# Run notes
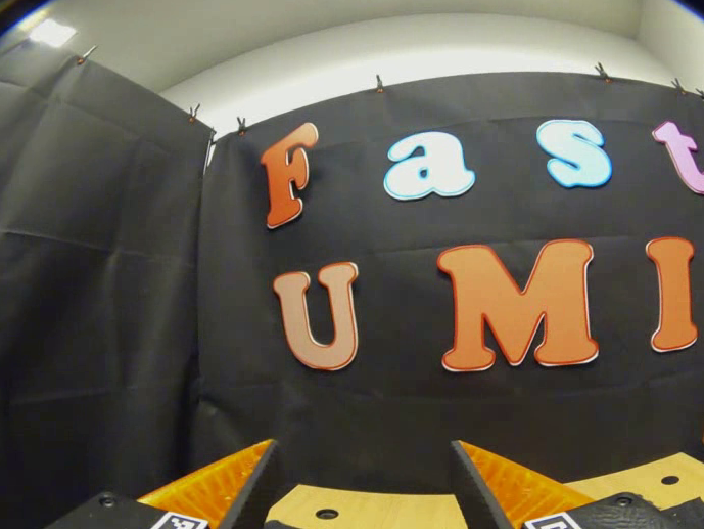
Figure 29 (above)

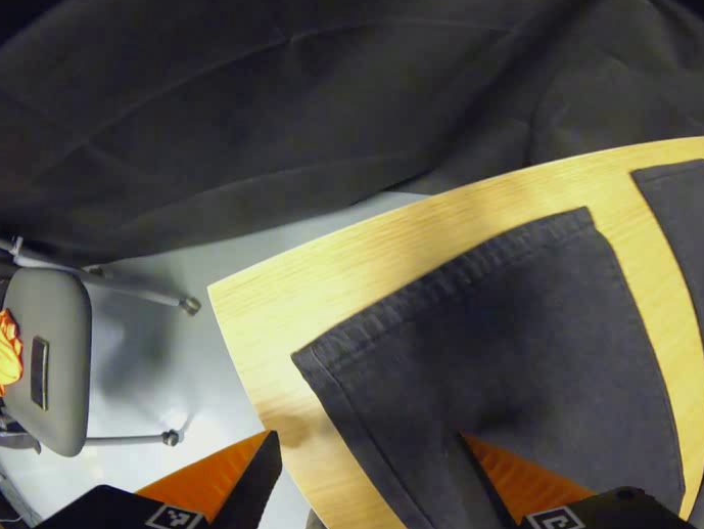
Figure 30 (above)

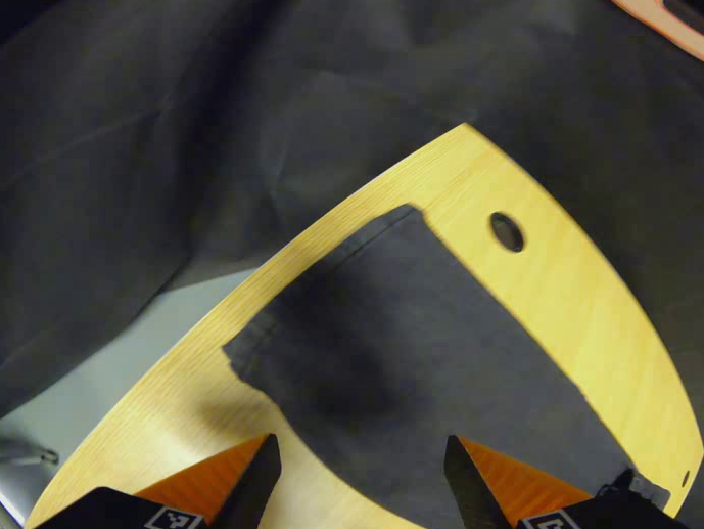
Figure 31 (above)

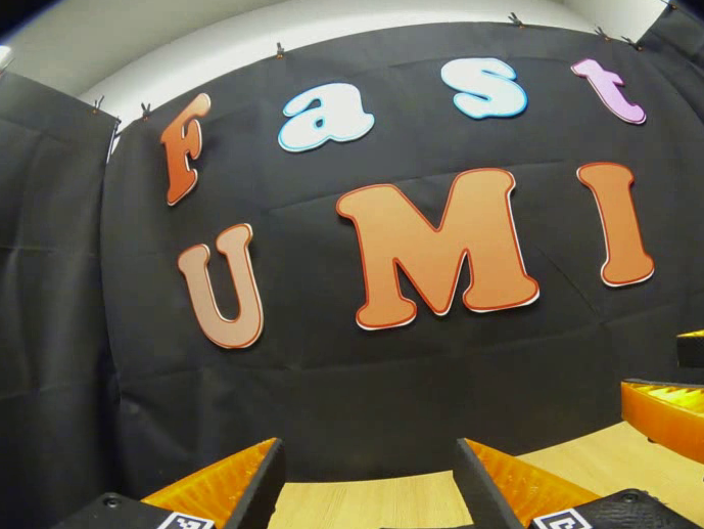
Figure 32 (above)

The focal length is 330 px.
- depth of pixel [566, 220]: 0.58 m
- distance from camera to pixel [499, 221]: 0.60 m
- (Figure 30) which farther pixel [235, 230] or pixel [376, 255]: pixel [235, 230]
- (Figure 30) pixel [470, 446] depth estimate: 0.12 m
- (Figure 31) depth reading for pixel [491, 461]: 0.09 m
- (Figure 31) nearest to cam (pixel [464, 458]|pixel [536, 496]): pixel [536, 496]
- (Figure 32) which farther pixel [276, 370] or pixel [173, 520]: pixel [276, 370]
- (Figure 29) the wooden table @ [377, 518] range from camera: 0.51 m
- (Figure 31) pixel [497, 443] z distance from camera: 0.22 m
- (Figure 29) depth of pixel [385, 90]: 1.02 m
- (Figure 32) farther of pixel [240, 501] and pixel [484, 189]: pixel [484, 189]
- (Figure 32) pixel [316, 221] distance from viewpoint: 0.68 m
